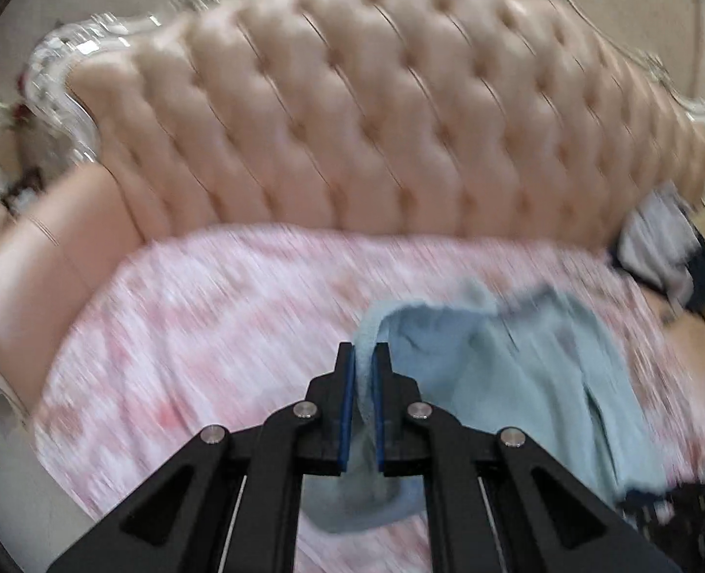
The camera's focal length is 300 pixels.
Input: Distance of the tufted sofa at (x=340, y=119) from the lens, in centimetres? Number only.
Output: 50.5
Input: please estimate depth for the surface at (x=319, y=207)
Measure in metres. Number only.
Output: 0.627
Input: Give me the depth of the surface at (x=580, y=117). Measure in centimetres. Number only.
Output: 42.3
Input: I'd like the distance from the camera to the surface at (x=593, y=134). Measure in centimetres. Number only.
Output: 43.7
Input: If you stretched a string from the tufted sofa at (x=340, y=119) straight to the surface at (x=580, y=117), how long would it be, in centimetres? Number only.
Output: 51.1
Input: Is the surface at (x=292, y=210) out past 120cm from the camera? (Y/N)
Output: N.
